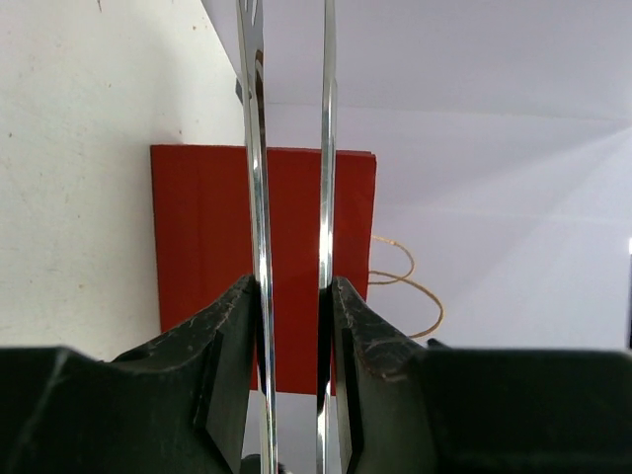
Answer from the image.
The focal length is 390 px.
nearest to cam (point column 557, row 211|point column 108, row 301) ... Point column 108, row 301
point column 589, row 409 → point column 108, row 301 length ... 0.422 m
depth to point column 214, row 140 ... 0.698 m
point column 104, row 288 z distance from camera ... 0.377 m
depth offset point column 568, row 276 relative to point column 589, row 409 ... 0.902 m
